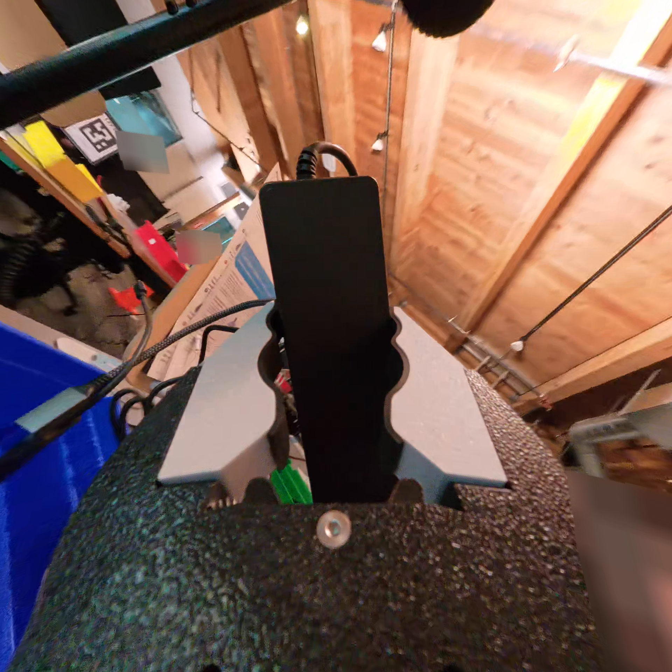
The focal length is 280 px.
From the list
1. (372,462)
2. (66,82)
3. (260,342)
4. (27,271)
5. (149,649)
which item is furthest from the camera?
(27,271)

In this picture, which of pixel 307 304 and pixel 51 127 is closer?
pixel 307 304

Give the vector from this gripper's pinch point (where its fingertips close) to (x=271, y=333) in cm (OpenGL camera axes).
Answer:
(-2.5, -1.4, 4.5)

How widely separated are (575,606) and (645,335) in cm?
322.9

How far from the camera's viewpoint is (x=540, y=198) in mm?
1967

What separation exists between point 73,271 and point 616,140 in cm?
437.7

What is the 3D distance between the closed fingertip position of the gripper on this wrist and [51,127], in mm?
2646

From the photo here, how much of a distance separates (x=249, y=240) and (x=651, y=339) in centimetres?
288.5

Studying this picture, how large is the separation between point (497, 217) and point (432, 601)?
130.31 inches

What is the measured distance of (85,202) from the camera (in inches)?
52.91

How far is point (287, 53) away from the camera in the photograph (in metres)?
3.534

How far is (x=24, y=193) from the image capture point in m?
1.149

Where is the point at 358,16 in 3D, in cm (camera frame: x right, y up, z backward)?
(20.3, 291.8, -257.9)

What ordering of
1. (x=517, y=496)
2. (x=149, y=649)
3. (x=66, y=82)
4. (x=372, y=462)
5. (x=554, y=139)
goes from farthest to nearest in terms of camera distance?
(x=554, y=139), (x=66, y=82), (x=372, y=462), (x=517, y=496), (x=149, y=649)

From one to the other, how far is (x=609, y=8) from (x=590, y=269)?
1610 millimetres

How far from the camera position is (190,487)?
0.060 meters

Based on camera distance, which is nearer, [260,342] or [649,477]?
[260,342]

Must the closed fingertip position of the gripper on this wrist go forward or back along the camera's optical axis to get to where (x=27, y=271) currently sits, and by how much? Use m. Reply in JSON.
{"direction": "forward", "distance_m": 1.470}

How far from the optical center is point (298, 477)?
2.675 feet

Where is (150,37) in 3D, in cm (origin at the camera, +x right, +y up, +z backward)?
(-31.1, 49.8, -47.2)

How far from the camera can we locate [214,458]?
6.5 centimetres

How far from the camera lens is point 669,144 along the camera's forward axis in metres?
1.606

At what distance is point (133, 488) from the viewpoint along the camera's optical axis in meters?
0.060

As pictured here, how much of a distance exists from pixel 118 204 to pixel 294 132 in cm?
345.0

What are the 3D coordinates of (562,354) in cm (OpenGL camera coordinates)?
(250.4, -19.9, -311.5)

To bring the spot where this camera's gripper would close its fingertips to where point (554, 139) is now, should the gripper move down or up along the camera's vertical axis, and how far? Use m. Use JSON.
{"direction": "up", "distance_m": 1.384}
